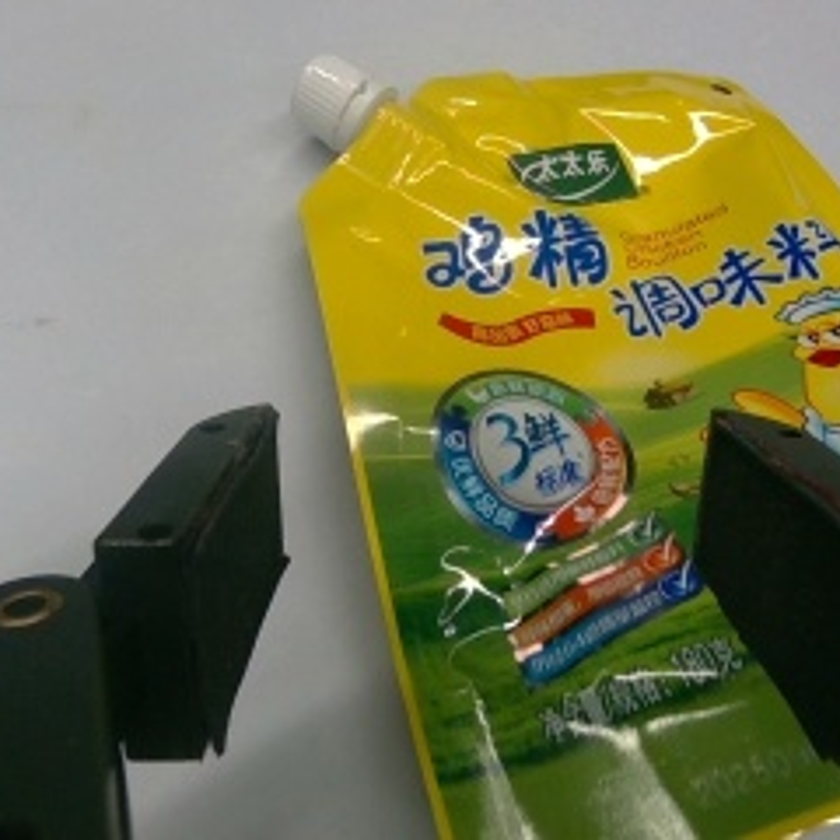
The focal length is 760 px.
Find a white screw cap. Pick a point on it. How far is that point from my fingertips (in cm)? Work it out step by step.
Where the fingertips would meet: at (481, 470), depth ≈ 11.4 cm
White screw cap: at (341, 96), depth ≈ 20.0 cm
Forward = object depth - fingertip depth = 20.0 - 11.4 = 8.6 cm
Right of the fingertips ≈ -3.0 cm
Down from the fingertips ≈ -9.3 cm
Distance = √(forward² + right² + down²) = √(8.6² + (-3.0)² + (-9.3)²) = 13.0 cm
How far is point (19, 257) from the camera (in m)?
0.184
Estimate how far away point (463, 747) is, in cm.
12.2
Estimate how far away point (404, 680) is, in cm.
12.7
